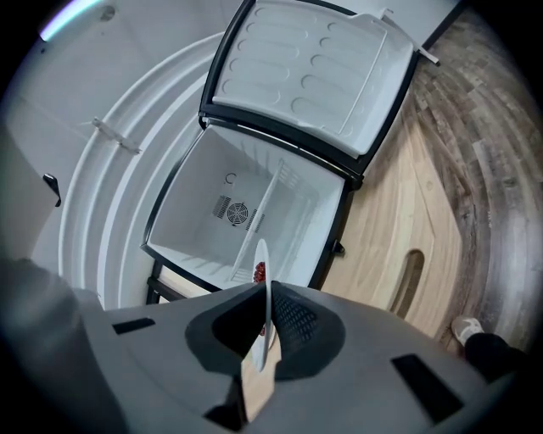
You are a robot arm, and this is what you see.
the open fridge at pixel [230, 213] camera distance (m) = 0.489
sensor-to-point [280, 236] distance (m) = 0.494
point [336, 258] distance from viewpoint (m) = 0.291
